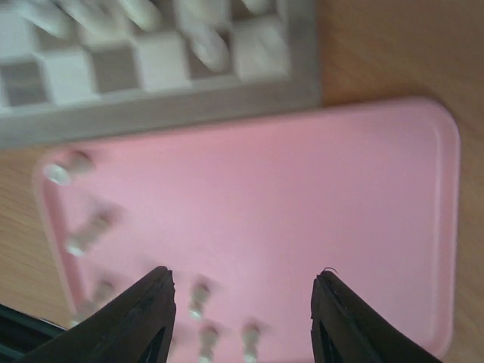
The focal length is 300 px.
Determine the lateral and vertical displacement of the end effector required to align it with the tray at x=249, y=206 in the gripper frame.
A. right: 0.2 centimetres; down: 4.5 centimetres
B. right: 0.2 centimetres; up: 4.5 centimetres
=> A. right: 0.2 centimetres; down: 4.5 centimetres
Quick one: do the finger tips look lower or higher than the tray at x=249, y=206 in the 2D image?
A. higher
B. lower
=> B. lower
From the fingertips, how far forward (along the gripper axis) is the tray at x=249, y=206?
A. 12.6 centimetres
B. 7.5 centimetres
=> A. 12.6 centimetres
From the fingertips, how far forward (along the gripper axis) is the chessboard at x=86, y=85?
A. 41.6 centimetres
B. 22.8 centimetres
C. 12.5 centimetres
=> C. 12.5 centimetres
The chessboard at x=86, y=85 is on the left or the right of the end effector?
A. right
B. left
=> B. left
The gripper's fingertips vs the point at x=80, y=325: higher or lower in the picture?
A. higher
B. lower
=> A. higher
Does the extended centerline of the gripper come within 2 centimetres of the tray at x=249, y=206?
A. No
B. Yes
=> A. No
